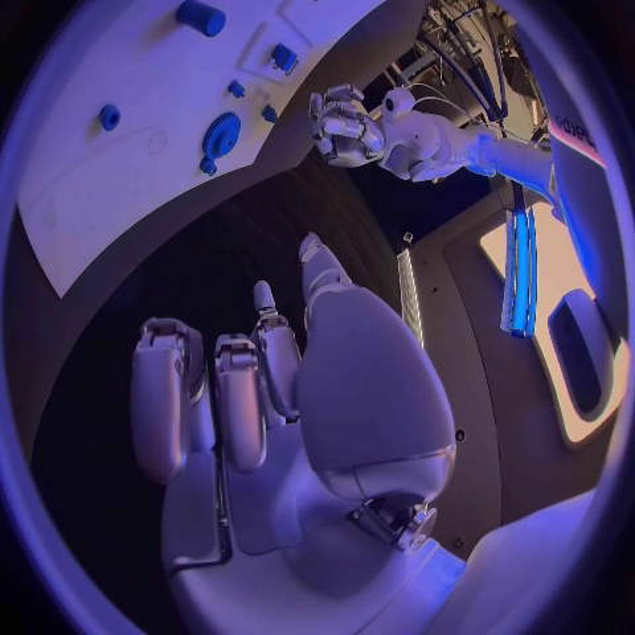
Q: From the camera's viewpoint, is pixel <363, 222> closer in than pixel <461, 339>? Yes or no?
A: No.
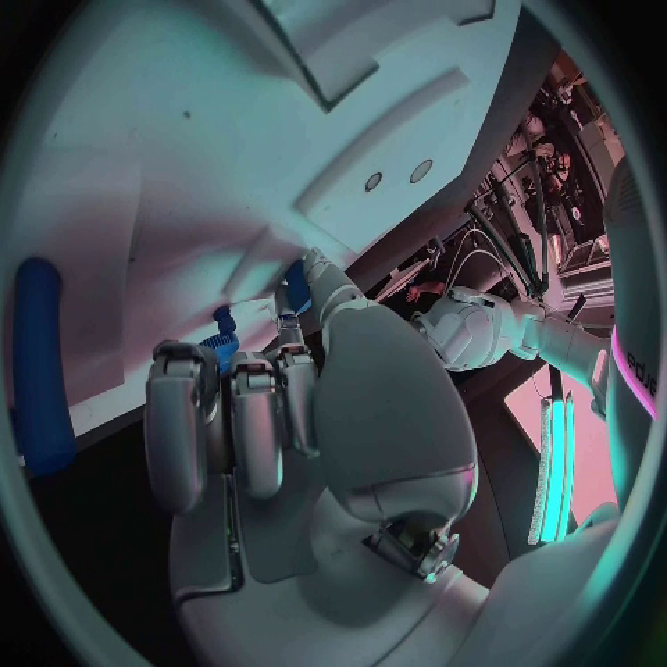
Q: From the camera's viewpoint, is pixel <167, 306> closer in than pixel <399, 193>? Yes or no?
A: Yes.
